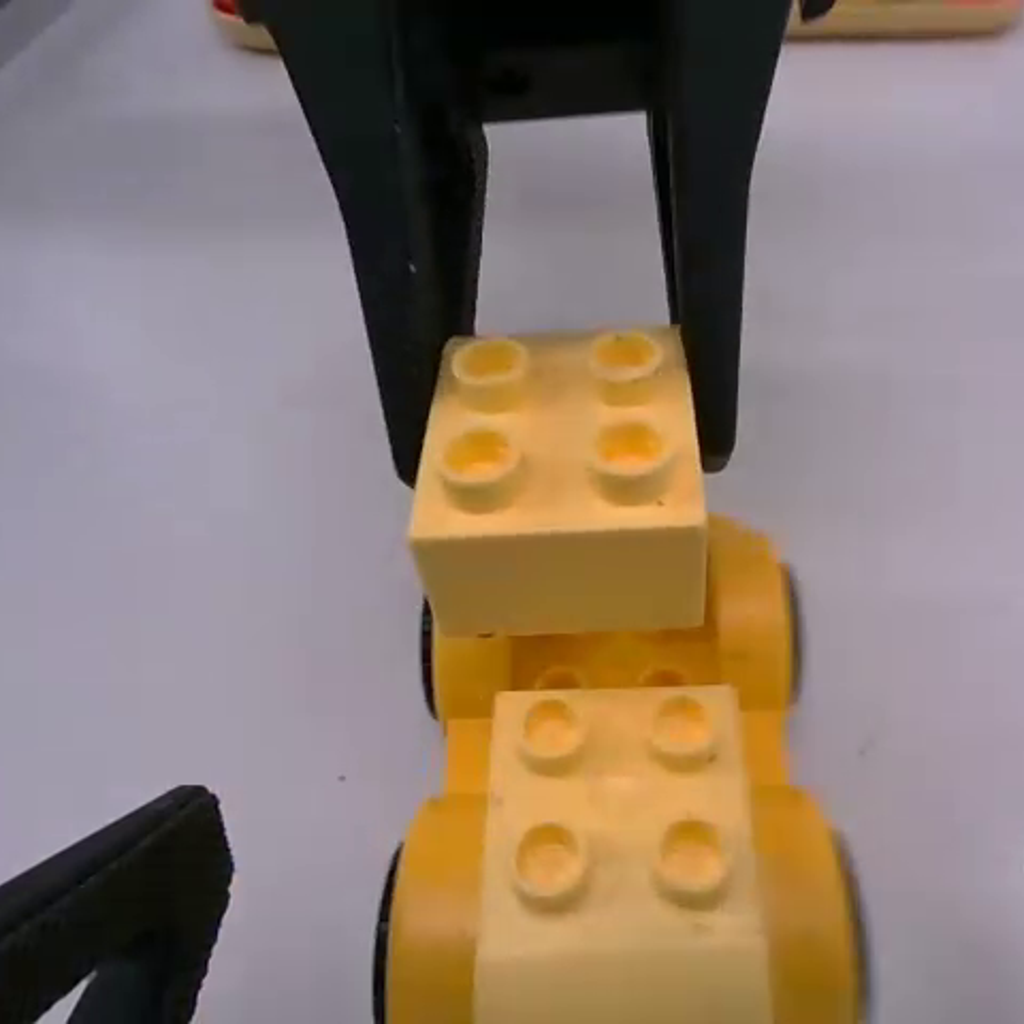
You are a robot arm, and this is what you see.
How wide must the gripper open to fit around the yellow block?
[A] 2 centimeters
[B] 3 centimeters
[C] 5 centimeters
B
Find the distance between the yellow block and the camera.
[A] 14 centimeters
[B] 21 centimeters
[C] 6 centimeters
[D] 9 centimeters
D
